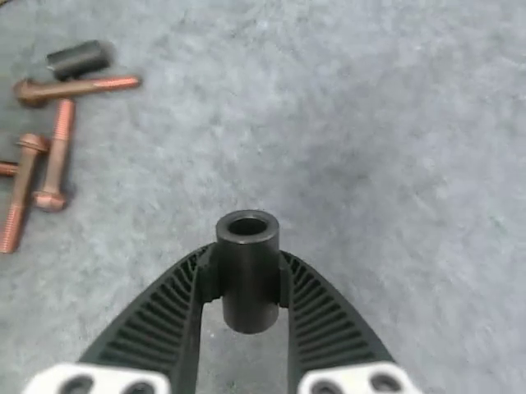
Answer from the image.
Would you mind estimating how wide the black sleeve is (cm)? 2.0 cm
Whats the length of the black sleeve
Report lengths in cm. 4.3 cm
